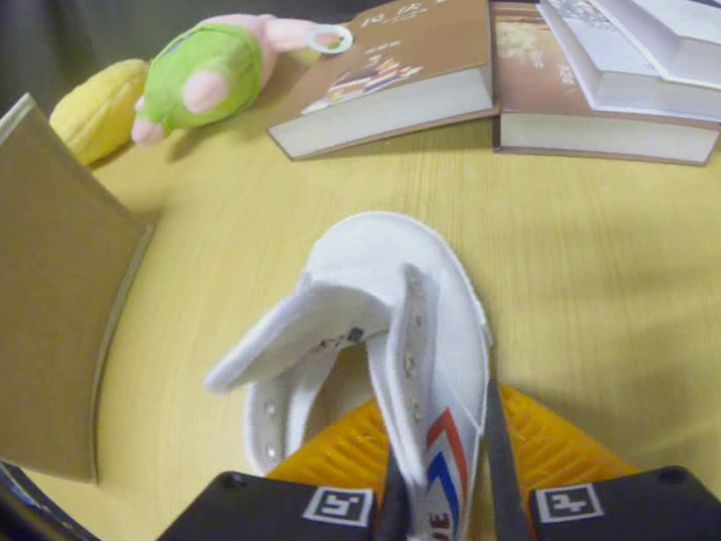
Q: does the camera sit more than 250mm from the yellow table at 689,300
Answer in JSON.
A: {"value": false}
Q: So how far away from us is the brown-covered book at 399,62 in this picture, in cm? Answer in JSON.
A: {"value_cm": 24}
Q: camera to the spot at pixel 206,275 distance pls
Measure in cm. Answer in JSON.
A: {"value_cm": 27}
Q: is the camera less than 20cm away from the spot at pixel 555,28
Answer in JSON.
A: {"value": false}
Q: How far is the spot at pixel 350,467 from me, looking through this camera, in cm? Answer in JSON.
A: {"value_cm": 10}
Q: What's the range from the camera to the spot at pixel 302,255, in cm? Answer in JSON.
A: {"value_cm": 25}
